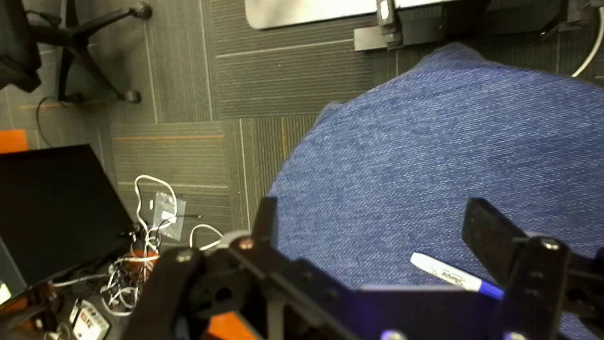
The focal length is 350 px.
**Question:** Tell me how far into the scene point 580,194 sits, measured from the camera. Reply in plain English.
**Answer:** 39.4cm from the camera.

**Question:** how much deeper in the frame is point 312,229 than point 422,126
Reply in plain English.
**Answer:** Point 312,229 sits 7.5cm further back.

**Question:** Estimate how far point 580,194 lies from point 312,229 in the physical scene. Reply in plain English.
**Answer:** Straight line: 33.0cm.

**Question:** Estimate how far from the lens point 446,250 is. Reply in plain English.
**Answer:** 45.5cm.

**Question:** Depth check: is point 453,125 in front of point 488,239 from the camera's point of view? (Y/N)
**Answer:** N

